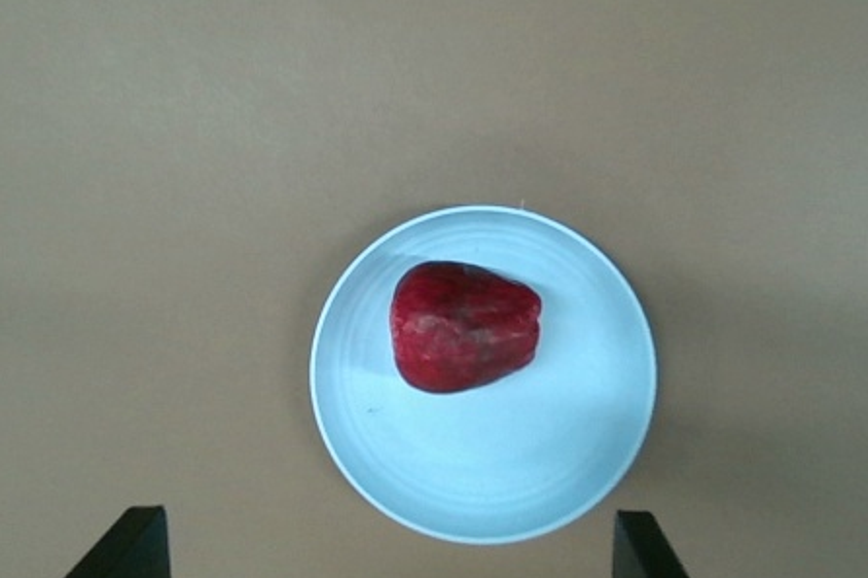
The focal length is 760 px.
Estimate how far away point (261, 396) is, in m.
0.469
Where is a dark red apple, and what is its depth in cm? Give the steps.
Location: (464, 324)
Endpoints: (390, 326), (538, 326)
Span in pixels = 538 - 390 = 148 px
True span ≈ 7.4 cm
Distance = focal length * true span / span in pixels = 760 * 7.4 / 148 = 38.0 cm
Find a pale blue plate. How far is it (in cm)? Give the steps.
Location: (499, 464)
Endpoints: (310, 375), (654, 375)
Span in pixels = 654 - 310 = 344 px
True span ≈ 19.9 cm
Distance = focal length * true span / span in pixels = 760 * 19.9 / 344 = 44.0 cm
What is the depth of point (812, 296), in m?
0.445
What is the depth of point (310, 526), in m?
0.475
